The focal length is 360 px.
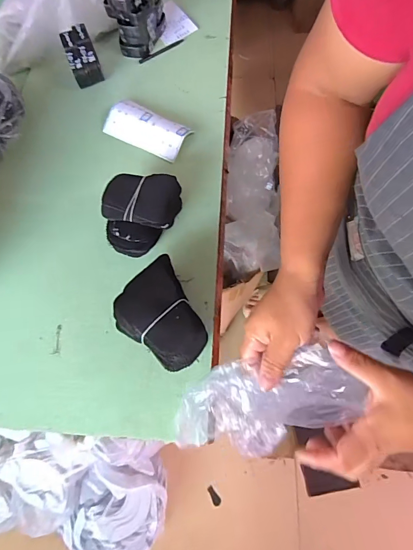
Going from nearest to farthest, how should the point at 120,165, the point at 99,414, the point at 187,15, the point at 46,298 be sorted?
the point at 99,414
the point at 46,298
the point at 120,165
the point at 187,15

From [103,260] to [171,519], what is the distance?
96.0cm

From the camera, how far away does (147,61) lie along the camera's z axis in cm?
85.2

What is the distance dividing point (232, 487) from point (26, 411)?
89.2cm

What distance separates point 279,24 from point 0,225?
1.755 metres

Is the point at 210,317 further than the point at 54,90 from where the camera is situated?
No

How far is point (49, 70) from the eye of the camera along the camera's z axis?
0.845 m

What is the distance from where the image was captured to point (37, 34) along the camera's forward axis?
31.06 inches

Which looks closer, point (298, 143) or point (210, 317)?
point (298, 143)

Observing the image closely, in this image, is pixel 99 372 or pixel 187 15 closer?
pixel 99 372

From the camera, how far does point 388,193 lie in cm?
23.8

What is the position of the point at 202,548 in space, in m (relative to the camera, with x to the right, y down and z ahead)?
(-0.010, 0.811, 1.257)

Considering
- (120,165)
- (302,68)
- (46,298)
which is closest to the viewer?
(302,68)

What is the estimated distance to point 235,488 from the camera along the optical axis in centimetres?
130.3

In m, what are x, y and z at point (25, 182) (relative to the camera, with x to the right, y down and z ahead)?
(-0.403, -0.213, 0.782)

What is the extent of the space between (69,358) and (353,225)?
520 millimetres

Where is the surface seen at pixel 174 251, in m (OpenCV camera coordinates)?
(-0.062, -0.055, 0.708)

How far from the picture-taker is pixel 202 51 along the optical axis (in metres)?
0.859

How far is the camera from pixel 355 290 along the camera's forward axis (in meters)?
0.467

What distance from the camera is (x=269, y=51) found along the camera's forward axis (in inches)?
67.46

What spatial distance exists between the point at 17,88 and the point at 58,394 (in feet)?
2.200

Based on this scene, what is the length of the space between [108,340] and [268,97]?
165.2cm

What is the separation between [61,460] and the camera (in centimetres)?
111.0
